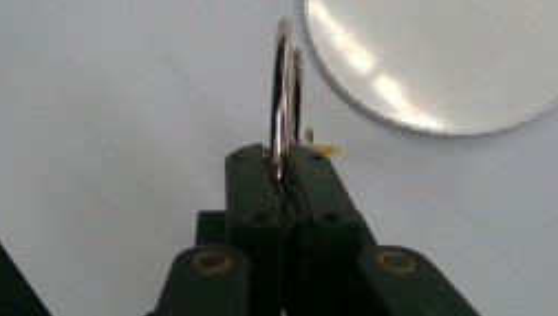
### distance from camera to pixel column 303, row 275? Give it in cm.
Close to 8.3 cm.

### camera to pixel column 296, row 169 distance pls
Give it in cm.
It's 10.2 cm away.

### please estimate depth for pixel column 47, row 188
Give it in cm.
Depth: 30.4 cm.

### Can you tell how far pixel column 270, row 312 is from the camera? Give it in cm.
Looks like 8.1 cm.

### For the log: distance between pixel column 296, row 169 and pixel column 137, row 36? Give it in cm.
approx 23.7 cm

